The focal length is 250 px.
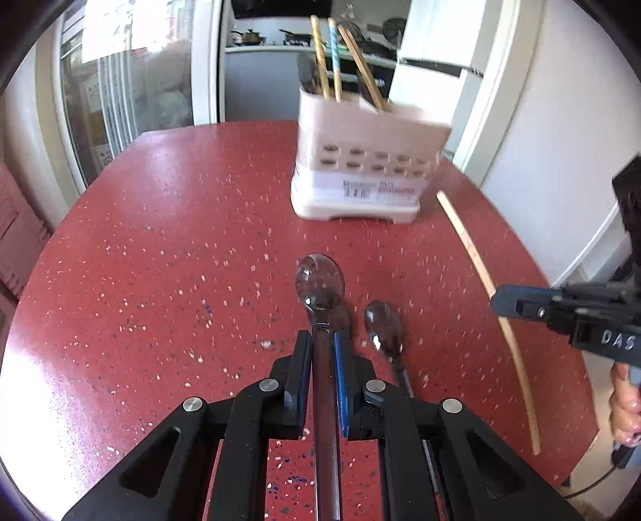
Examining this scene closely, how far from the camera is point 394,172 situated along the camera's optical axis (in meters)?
0.232

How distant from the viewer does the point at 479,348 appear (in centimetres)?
18.9

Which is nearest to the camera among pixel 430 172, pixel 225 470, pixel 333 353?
pixel 225 470

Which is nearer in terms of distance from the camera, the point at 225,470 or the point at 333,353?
the point at 225,470

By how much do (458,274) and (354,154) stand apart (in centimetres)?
16.8

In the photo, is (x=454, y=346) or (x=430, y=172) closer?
(x=454, y=346)

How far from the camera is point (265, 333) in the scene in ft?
0.582

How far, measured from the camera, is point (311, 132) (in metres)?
0.194

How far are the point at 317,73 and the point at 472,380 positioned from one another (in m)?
0.329

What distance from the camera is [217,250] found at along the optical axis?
0.728ft

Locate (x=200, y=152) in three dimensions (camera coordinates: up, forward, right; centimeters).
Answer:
(21.1, 35.5, -21.4)

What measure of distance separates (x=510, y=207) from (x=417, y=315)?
0.545 meters

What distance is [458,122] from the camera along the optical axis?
0.526m

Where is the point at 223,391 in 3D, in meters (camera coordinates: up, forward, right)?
(-0.079, 0.145, -0.067)

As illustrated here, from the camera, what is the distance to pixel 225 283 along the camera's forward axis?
7.86 inches

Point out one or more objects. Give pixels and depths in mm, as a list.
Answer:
- spoon (319, 281): 142 mm
- holder (361, 176): 232 mm

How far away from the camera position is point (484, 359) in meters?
0.182

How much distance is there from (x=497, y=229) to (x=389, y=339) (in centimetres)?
30.2
